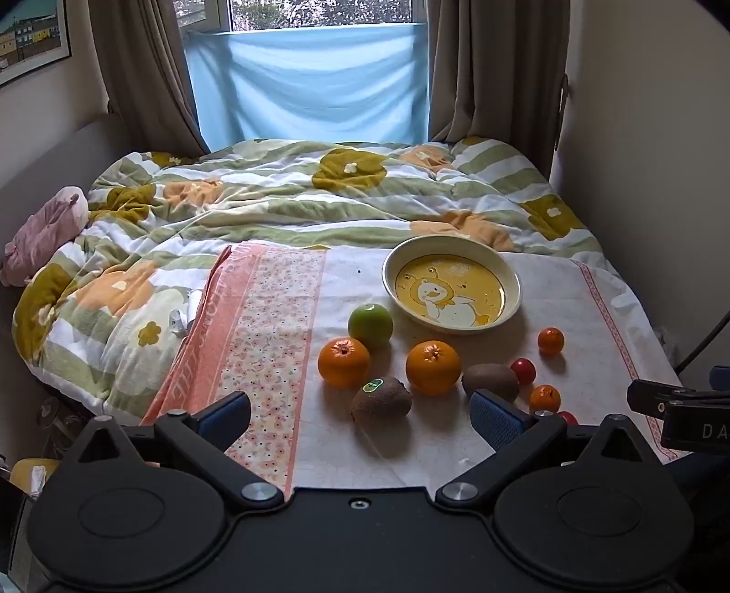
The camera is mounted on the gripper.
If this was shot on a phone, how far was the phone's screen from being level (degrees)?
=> 45°
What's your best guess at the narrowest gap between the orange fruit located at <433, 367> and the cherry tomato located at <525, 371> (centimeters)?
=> 7.3 centimeters
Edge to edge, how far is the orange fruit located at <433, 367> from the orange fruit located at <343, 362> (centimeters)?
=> 4.1 centimeters
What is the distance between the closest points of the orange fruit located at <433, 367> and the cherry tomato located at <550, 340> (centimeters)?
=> 13.0 centimeters
